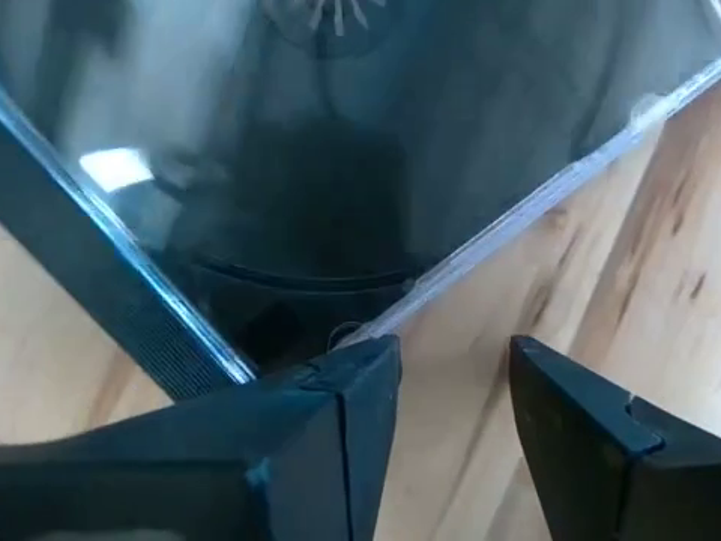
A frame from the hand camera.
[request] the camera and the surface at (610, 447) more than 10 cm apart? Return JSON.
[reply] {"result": false}
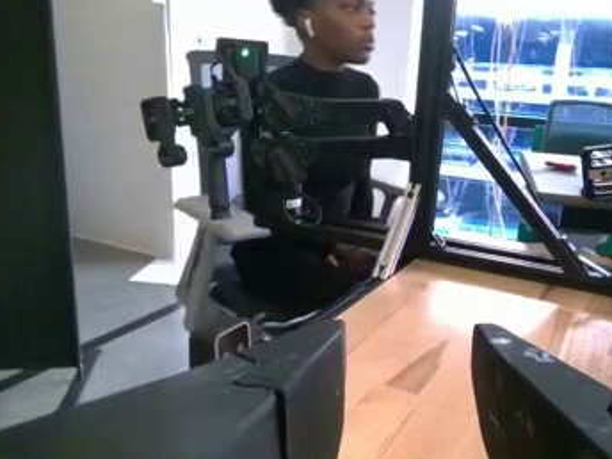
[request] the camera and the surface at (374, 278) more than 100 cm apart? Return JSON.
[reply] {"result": false}
